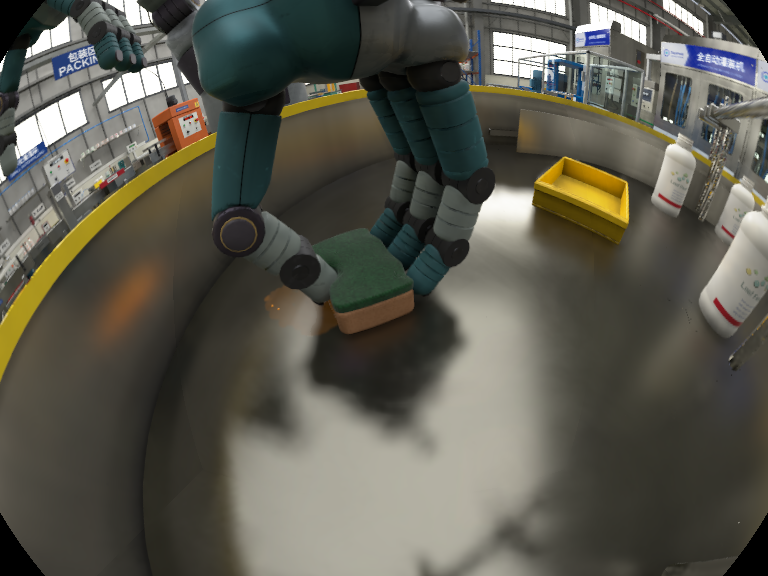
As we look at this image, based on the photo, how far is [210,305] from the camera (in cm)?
24.6

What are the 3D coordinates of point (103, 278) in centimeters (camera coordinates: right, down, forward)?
(-22.7, -0.8, 13.1)

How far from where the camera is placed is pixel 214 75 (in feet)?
0.240

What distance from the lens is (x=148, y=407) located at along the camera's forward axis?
0.159 m

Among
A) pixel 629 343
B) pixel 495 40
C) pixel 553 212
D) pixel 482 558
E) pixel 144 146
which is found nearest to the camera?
pixel 482 558

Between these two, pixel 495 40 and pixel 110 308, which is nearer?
pixel 110 308

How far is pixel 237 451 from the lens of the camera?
140mm

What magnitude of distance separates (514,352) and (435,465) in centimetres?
9.9

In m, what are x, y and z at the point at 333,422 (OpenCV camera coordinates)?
(-0.033, 0.087, 0.156)

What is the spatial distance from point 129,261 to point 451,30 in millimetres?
286

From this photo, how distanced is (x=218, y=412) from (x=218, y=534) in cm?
9.4

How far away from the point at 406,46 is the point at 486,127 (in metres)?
0.589

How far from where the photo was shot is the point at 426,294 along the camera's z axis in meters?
0.219

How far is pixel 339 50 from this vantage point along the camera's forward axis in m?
0.077

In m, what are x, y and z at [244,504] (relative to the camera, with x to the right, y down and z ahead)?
(-0.088, 0.136, 0.114)

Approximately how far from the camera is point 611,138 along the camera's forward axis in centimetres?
41.4

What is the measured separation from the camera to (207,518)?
0.333ft

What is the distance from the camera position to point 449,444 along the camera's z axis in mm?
139

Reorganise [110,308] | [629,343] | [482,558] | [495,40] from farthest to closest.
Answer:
[495,40], [629,343], [110,308], [482,558]

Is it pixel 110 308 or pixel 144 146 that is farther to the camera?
pixel 144 146

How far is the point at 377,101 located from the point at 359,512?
27.5 cm

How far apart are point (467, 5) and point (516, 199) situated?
12220 mm

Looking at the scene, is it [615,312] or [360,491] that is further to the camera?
[615,312]
